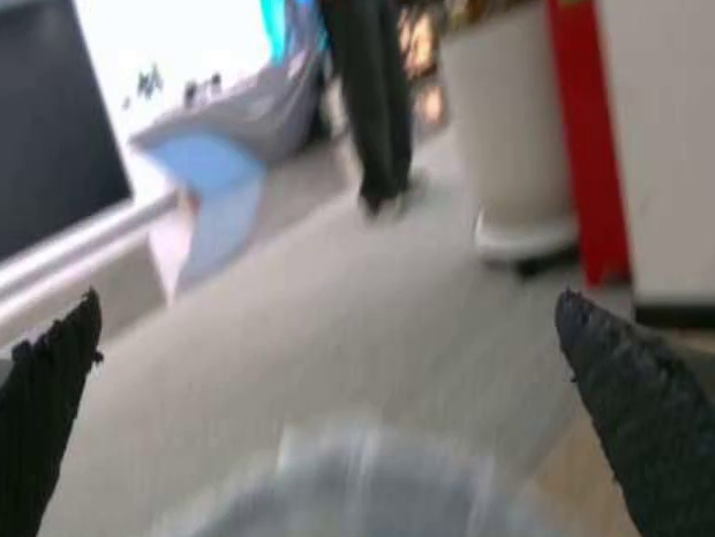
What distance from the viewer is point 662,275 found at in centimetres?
101.6

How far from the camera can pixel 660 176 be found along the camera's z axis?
972 millimetres

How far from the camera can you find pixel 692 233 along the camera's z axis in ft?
3.165

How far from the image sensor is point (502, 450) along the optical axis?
0.897 metres

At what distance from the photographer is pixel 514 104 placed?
131.7cm

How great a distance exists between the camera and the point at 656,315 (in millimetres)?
1037

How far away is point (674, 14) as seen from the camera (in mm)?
894

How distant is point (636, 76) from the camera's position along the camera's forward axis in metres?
0.953

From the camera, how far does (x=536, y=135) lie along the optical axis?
52.22 inches
